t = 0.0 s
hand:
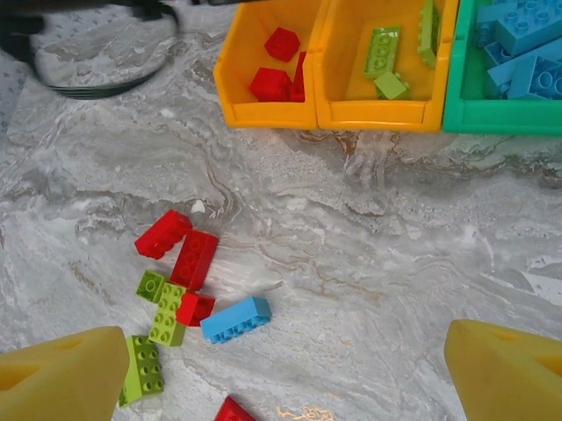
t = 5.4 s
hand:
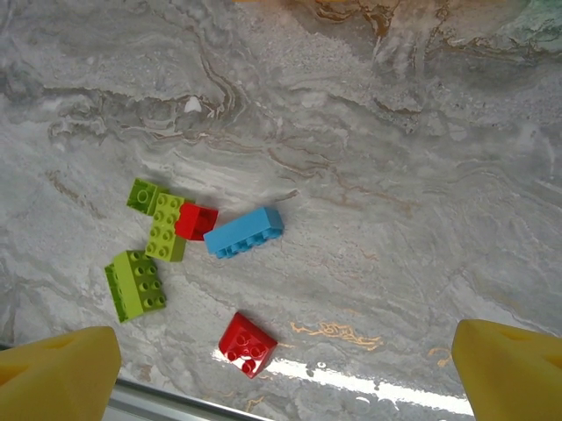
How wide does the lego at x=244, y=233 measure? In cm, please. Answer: 2.8 centimeters
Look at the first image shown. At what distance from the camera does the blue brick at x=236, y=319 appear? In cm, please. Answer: 32.8 centimeters
